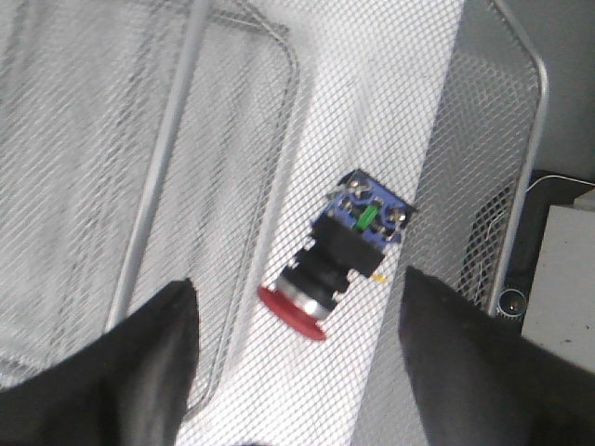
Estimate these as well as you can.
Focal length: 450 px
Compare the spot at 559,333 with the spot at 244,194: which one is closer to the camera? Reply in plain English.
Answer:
The spot at 244,194 is closest.
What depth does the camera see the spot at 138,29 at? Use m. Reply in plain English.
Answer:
Estimated at 0.329 m.
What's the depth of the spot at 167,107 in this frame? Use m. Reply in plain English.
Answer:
Its depth is about 0.165 m.
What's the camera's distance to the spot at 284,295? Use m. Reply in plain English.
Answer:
It's 0.207 m away.
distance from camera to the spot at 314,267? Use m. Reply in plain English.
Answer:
Around 0.209 m.
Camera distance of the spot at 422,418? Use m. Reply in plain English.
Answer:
Maybe 0.104 m.
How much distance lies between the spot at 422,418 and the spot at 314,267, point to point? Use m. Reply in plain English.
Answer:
0.108 m
